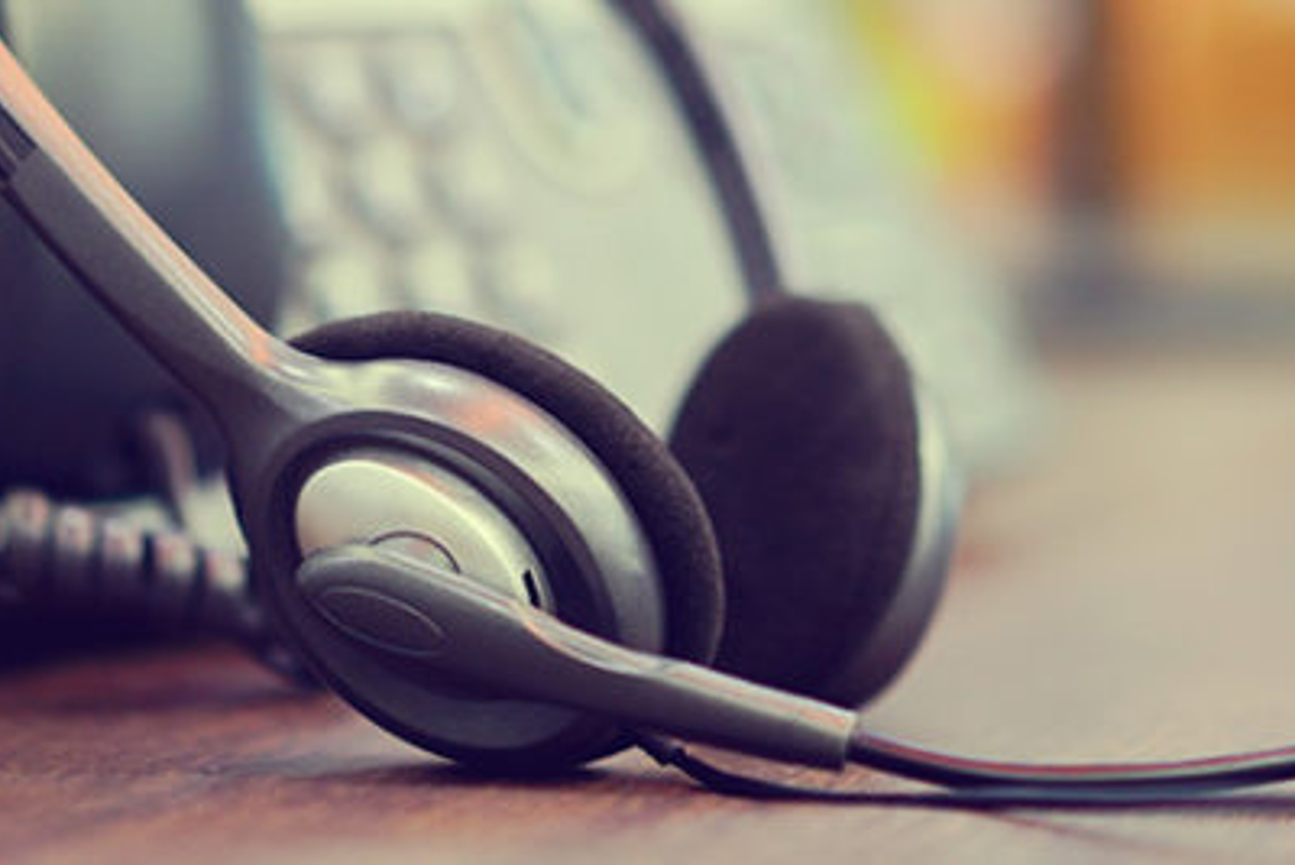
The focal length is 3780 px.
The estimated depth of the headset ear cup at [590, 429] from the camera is 0.446 metres.
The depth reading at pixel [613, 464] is 0.446 metres.
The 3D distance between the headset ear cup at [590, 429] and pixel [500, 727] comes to 0.040 metres.
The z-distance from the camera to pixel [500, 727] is 0.457 metres.
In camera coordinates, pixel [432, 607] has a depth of 0.440 metres.
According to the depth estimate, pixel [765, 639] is 0.483 metres from the camera.
